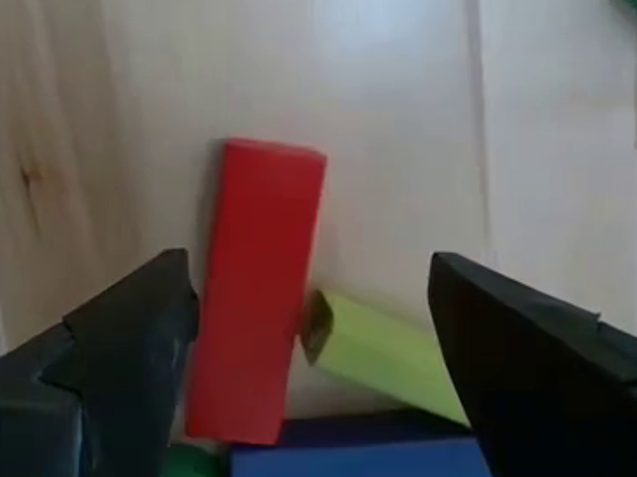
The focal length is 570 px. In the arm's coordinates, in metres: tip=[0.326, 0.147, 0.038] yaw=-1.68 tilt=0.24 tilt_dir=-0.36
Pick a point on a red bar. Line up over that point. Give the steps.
Red bar: at (255, 288)
Where the gripper would land: (302, 239)
Offset right in the image ≈ -0.012 m
Offset up in the image ≈ -0.011 m
Image right, in the arm's axes = (cos(yaw), sin(yaw)) = (cos(-1.68), sin(-1.68)) = (-0.109, -0.994)
Image up, in the arm's axes = (-sin(yaw), cos(yaw)) = (0.994, -0.109)
Move = offset right * image right + offset up * image up = -0.012 * (-0.109, -0.994) + (-0.011) * (0.994, -0.109) = (-0.010, 0.013) m
Target = tip + move = (0.326, 0.147) + (-0.010, 0.013) = (0.316, 0.160) m
Distance to move = sqrt((-0.010)^2 + 0.013^2) = 0.016 m
Lined up before the move (within 0.02 m)? 0.016 < 0.02, so yes
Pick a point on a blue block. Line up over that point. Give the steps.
Blue block: at (360, 462)
Where the gripper would land: (302, 239)
Offset right in the image ≈ 0.016 m
Offset up in the image ≈ -0.060 m
Image right, in the arm's axes = (cos(yaw), sin(yaw)) = (cos(-1.68), sin(-1.68)) = (-0.109, -0.994)
Image up, in the arm's axes = (-sin(yaw), cos(yaw)) = (0.994, -0.109)
Move = offset right * image right + offset up * image up = 0.016 * (-0.109, -0.994) + (-0.060) * (0.994, -0.109) = (-0.061, -0.009) m
Target = tip + move = (0.326, 0.147) + (-0.061, -0.009) = (0.265, 0.138) m
Distance to move = sqrt((-0.061)^2 + (-0.009)^2) = 0.062 m
Lined up before the move (within 0.02 m)? 0.062 >= 0.02, so no
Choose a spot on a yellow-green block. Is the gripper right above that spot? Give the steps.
Yellow-green block: at (386, 358)
Where the gripper would land: (302, 239)
Offset right in the image ≈ 0.019 m
Offset up in the image ≈ -0.027 m
Image right, in the arm's axes = (cos(yaw), sin(yaw)) = (cos(-1.68), sin(-1.68)) = (-0.109, -0.994)
Image up, in the arm's axes = (-sin(yaw), cos(yaw)) = (0.994, -0.109)
Move = offset right * image right + offset up * image up = 0.019 * (-0.109, -0.994) + (-0.027) * (0.994, -0.109) = (-0.029, -0.016) m
Target = tip + move = (0.326, 0.147) + (-0.029, -0.016) = (0.297, 0.131) m
Distance to move = sqrt((-0.029)^2 + (-0.016)^2) = 0.033 m
Lined up (within 0.02 m)? 0.033 >= 0.02, so no
